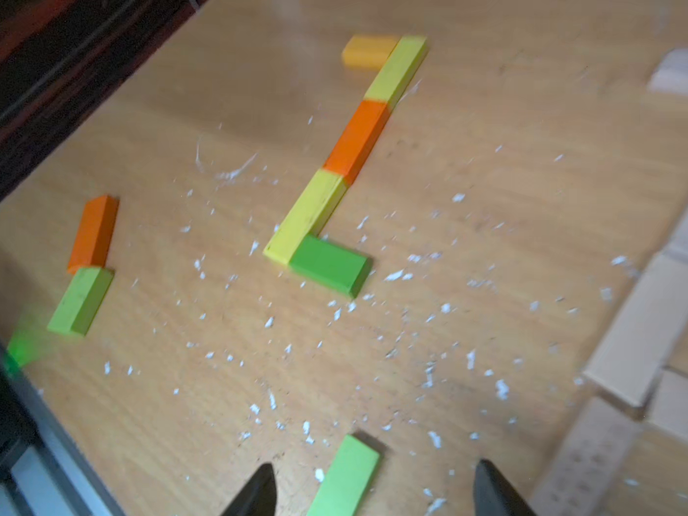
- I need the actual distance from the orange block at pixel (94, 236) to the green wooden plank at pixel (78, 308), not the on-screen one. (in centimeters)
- About 7.7 cm.
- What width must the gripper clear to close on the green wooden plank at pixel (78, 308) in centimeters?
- Approximately 3.4 cm.
